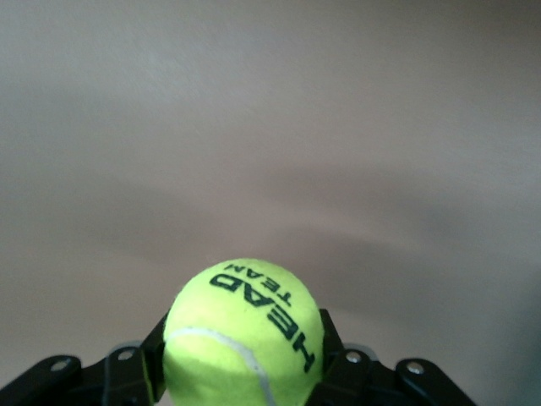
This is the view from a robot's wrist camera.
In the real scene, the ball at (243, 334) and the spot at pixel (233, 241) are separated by 19 cm, point to point.
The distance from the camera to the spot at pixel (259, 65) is 26 cm.
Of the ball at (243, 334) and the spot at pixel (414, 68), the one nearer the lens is the ball at (243, 334).
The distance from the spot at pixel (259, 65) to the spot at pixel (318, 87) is 5 cm.
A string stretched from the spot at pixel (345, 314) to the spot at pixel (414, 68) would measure 22 cm.
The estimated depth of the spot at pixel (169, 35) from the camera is 26 cm.
